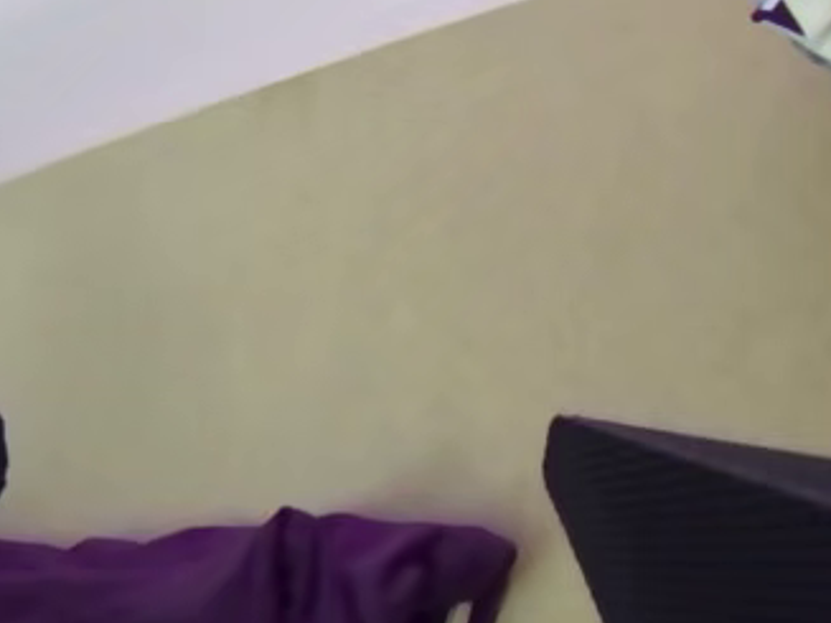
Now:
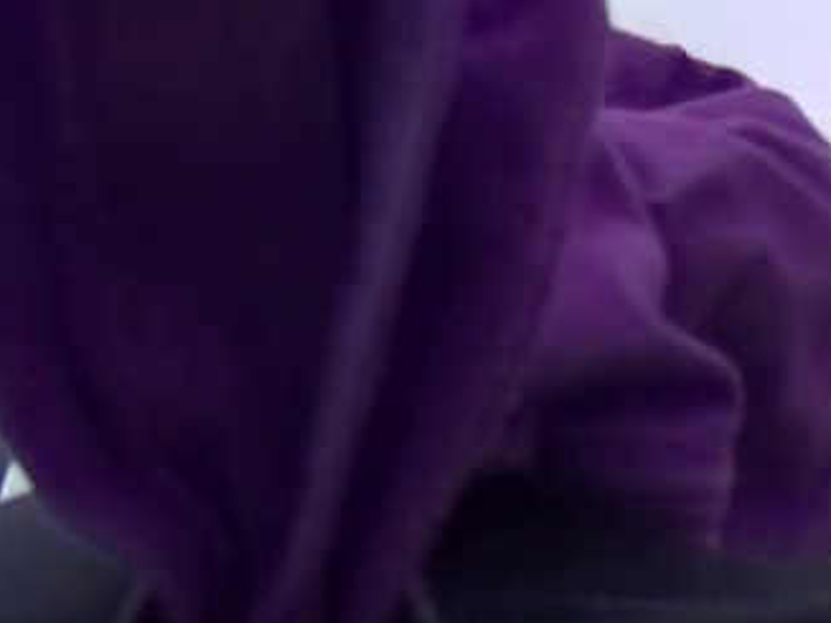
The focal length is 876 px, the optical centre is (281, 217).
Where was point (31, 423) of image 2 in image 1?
moved
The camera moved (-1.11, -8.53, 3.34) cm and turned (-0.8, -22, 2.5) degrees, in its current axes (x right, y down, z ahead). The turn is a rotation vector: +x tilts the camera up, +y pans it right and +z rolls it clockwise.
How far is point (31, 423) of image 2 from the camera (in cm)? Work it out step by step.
In image 1: it moved, so can't triangulate
Depth ≈ 5.8 cm
